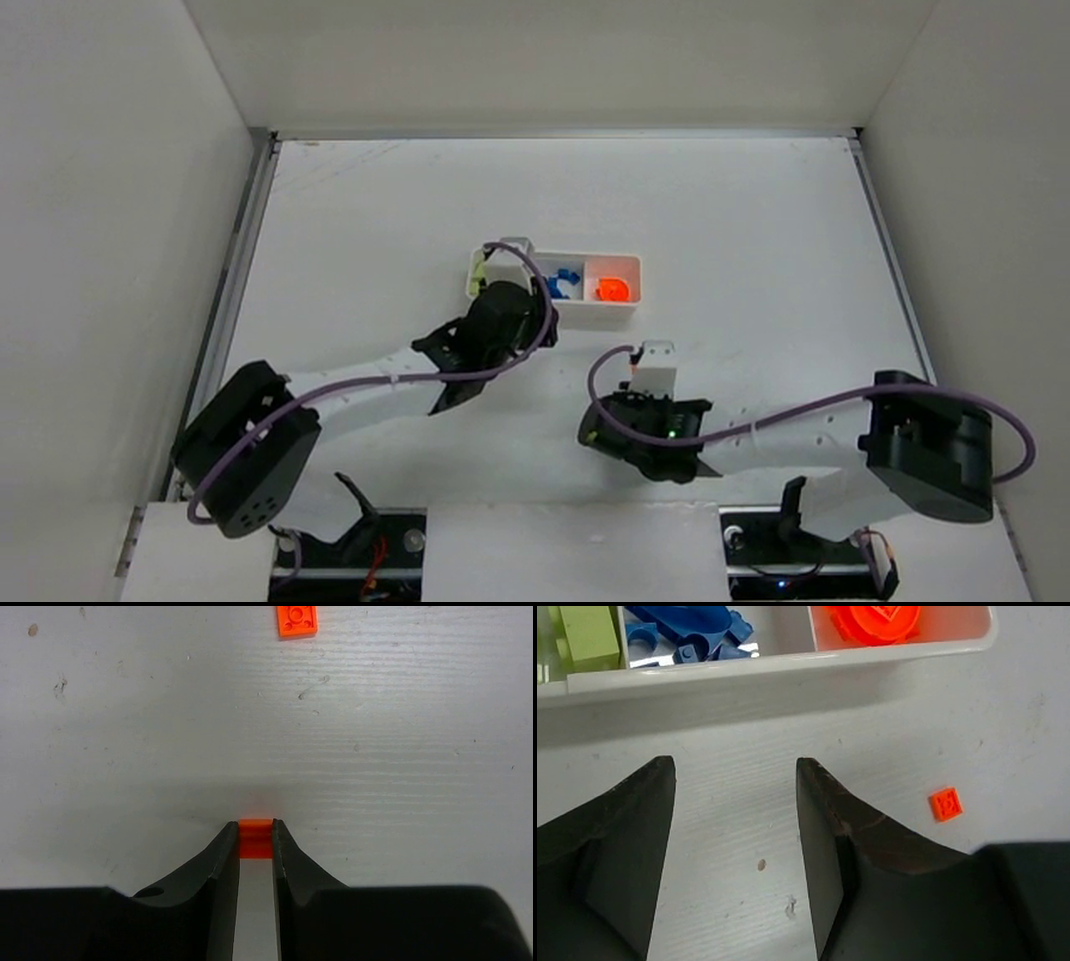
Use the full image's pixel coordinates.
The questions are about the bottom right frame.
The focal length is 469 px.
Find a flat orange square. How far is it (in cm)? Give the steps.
Location: (947, 804)
Endpoints: (940, 790), (950, 820)
Size in the image = sqrt((950 - 940)^2 + (820 - 790)^2) = 32 px
True size: about 1.8 cm
Distance = focal length * true size / size in the image = 469 * 1.8 / 32 = 26.4 cm
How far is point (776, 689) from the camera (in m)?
0.255
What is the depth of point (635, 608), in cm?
21.9
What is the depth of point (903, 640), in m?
0.255
